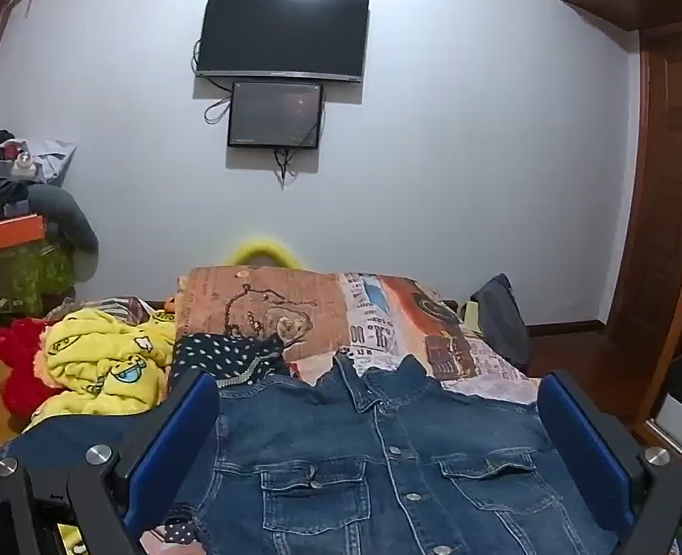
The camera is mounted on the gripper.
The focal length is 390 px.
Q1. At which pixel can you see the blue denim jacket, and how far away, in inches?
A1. <378, 506>, 14.6in

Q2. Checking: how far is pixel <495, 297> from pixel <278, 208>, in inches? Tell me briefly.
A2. 44.1in or so.

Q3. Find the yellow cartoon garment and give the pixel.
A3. <109, 368>

